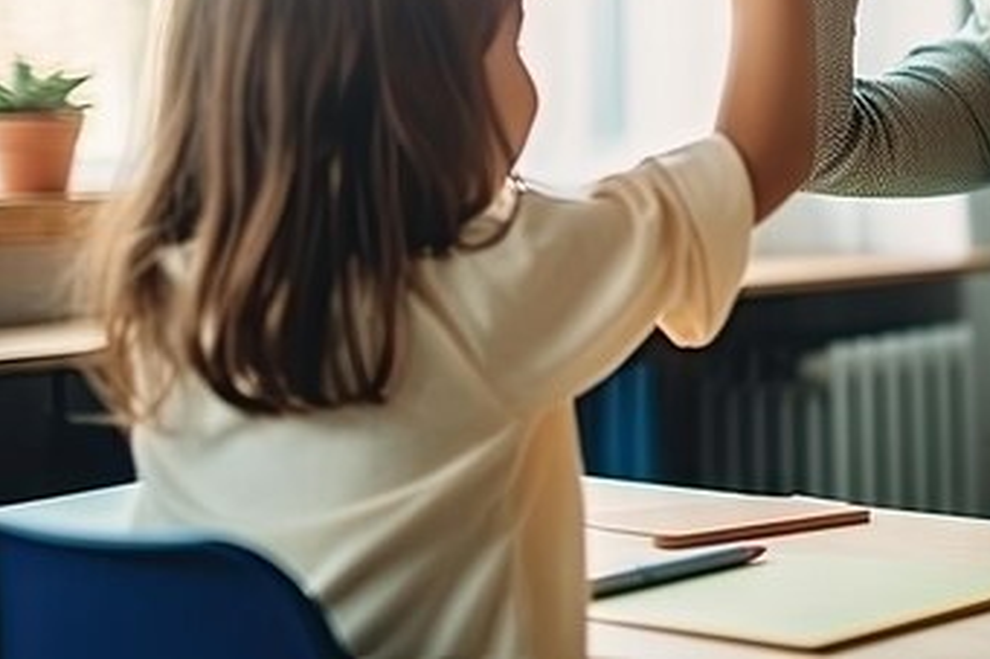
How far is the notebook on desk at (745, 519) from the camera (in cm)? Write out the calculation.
Edge pixels: (611, 533), (863, 506)
Real size: about 19.4 cm
Apparent size = sqrt((863 - 611)^2 + (533 - 506)^2) = 253 px
Focal length: about 2750 px
Depth = focal length * real size / apparent size = 2750 * 19.4 / 253 = 210.9 cm
